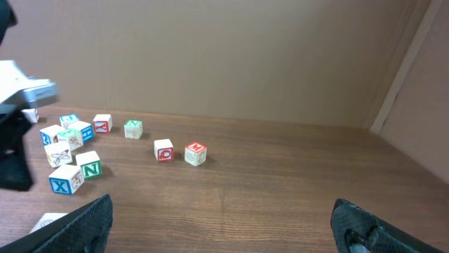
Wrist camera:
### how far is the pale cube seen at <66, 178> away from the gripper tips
31.5 cm

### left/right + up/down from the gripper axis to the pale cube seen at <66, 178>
left by 22.1 cm, then down by 12.8 cm

